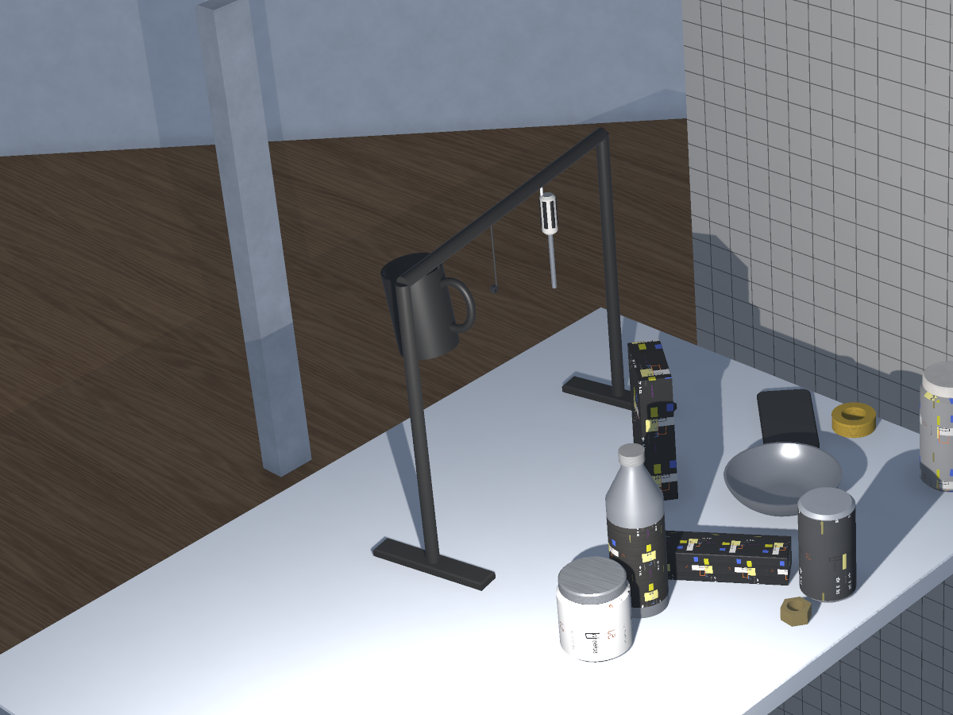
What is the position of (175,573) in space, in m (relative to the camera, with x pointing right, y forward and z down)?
(-0.369, 3.088, 0.265)

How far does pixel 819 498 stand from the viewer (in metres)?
2.894

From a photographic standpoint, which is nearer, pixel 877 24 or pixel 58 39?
pixel 877 24

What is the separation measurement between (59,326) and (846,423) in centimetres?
264.8

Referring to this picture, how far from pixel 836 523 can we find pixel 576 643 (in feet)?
1.071

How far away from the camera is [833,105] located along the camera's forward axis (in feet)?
11.119

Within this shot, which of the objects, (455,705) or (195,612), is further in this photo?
(195,612)

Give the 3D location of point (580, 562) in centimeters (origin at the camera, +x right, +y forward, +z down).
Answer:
(11.8, 286.9, 23.4)

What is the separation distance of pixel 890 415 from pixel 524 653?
889mm

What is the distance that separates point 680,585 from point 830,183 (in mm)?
737

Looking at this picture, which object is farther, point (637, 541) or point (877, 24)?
point (877, 24)

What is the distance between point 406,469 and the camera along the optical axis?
325.1 centimetres

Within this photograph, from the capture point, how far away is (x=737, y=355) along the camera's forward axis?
373.6cm

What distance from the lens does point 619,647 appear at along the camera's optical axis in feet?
9.367

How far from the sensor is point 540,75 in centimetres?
609.2

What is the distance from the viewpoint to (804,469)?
10.319 ft

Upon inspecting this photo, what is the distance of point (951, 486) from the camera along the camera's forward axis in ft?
10.136
